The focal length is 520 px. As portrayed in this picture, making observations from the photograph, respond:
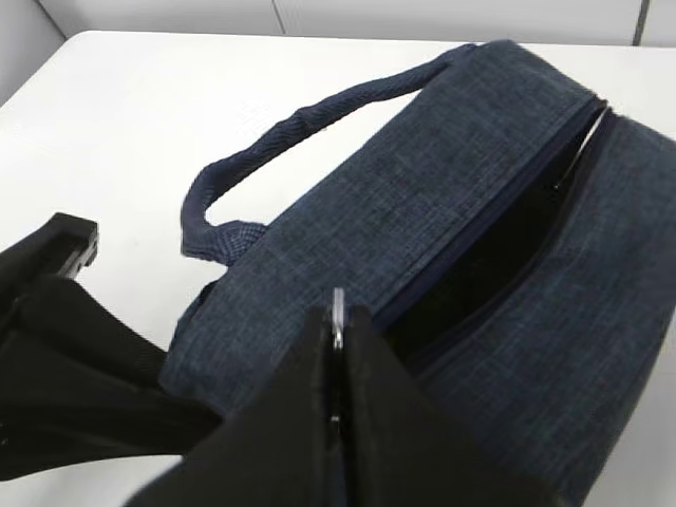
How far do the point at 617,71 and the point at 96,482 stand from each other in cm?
52.9

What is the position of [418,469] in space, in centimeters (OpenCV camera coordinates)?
(0.9, 2.8, 6.2)

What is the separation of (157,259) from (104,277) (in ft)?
0.168

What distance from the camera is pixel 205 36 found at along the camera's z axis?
681 millimetres

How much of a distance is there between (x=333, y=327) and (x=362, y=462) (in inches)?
1.62

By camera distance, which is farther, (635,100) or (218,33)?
(218,33)

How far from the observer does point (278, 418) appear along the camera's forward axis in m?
0.075

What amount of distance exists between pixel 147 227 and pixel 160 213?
0.058 ft

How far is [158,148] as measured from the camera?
56.3cm

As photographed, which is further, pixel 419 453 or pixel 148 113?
pixel 148 113

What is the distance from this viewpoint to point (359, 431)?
71 mm

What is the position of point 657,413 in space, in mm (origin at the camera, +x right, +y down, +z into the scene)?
(177, 100, 292)

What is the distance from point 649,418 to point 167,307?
13.67 inches

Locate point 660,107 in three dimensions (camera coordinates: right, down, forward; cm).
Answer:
(26.1, -10.4, 42.5)

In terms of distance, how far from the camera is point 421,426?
0.073 m

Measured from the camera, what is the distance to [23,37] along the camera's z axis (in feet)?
2.448

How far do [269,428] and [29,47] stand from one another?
0.867 meters

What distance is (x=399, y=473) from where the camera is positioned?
2.40 inches

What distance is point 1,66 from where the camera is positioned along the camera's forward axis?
0.721 m

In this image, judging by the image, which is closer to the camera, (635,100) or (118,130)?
(635,100)

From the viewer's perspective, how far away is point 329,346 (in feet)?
0.323

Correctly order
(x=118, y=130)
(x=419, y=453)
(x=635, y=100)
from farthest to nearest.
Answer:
(x=118, y=130), (x=635, y=100), (x=419, y=453)

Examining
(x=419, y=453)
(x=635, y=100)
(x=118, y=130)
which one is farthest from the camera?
(x=118, y=130)
